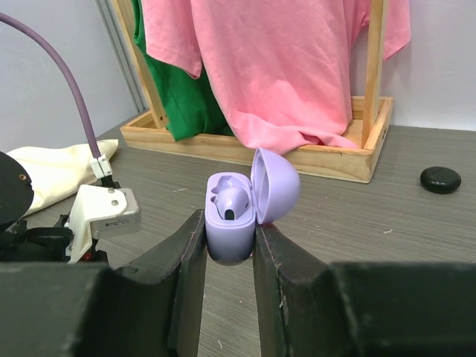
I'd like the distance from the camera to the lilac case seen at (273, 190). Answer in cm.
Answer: 10.8
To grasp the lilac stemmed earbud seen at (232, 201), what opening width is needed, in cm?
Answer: 1.3
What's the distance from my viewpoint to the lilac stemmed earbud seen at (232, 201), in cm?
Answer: 11.5
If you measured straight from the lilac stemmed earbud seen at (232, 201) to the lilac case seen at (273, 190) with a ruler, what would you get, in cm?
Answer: 1.7
